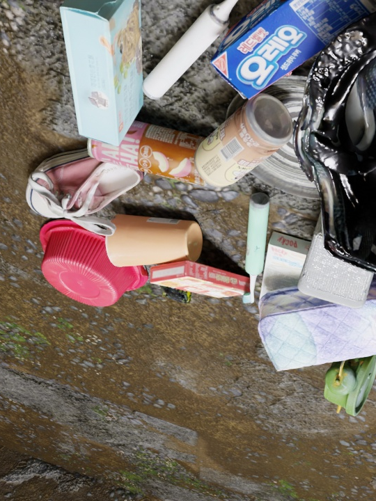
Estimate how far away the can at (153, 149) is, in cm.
76.2
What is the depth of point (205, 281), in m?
0.94
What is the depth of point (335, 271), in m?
0.74
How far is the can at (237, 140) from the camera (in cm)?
67.9
